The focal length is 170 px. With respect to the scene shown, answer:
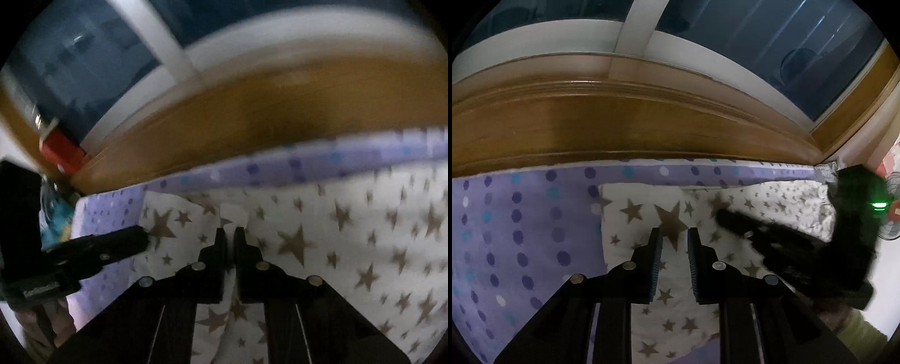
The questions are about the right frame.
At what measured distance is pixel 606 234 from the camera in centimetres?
13.4

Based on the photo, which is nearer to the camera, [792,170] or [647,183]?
[647,183]

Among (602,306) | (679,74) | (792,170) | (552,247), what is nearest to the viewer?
(602,306)

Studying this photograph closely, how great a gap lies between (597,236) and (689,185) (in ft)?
0.386

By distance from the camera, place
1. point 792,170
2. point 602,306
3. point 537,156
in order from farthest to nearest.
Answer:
point 792,170 → point 537,156 → point 602,306

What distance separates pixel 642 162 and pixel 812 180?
22.72 inches

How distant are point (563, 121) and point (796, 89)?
0.494 m

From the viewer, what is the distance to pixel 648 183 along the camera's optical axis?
0.182 meters

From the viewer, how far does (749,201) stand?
0.235 m

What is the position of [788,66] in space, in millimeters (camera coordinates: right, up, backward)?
(254, 270, -245)

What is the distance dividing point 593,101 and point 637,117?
0.051 metres

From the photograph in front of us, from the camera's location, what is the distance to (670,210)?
0.166m

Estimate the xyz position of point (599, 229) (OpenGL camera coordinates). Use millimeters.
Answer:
(-67, -37, -138)

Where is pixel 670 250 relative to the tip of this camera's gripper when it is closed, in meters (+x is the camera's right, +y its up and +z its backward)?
(-0.004, -0.024, -0.022)

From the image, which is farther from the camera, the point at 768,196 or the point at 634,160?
the point at 768,196

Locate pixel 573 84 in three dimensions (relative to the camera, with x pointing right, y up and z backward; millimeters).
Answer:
(-91, 93, -113)

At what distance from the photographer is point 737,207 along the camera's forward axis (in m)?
0.217

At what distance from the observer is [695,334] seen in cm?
12.0

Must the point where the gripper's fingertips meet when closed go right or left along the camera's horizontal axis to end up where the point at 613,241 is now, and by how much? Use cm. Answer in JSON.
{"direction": "left", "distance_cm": 5.2}

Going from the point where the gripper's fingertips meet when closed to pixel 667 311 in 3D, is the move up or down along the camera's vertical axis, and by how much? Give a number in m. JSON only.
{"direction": "down", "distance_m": 0.076}

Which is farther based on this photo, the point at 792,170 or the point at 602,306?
the point at 792,170

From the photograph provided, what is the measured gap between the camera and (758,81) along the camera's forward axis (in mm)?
271

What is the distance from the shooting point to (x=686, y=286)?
14.2 centimetres

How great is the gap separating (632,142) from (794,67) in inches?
15.69

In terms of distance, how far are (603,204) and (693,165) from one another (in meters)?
0.126

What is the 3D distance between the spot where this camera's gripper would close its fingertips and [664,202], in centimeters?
4.2

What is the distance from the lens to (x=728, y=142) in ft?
0.841
